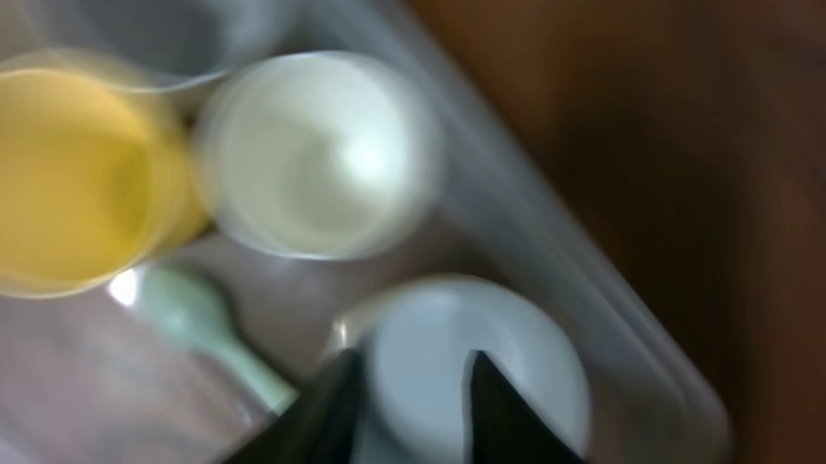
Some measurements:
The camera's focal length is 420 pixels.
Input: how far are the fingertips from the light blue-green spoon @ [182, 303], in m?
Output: approx. 0.183 m
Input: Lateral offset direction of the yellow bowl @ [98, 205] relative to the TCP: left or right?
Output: left
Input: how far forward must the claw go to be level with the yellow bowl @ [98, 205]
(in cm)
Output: approx. 10.5 cm
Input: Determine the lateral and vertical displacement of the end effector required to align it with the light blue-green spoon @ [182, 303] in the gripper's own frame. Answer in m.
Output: left 0.125 m and down 0.061 m
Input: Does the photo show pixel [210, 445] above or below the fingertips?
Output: below
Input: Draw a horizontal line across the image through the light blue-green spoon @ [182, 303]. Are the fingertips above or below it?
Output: below
